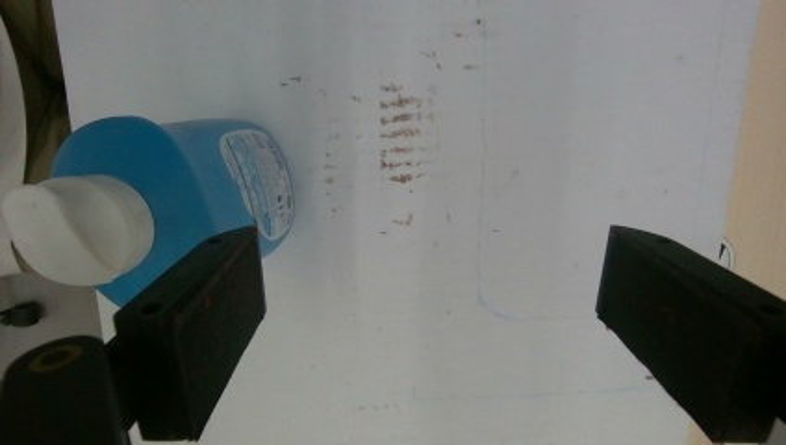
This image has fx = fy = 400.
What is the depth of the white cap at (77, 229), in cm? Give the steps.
True size ≈ 3.1 cm
Edge pixels: (77, 177), (77, 284)
Apparent size = 284 - 177 = 107 px
Depth = focal length · true size / apparent size = 400 · 3.1 / 107 = 11.6 cm
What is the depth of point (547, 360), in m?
0.344
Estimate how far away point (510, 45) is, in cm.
29.2
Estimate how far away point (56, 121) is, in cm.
39.8
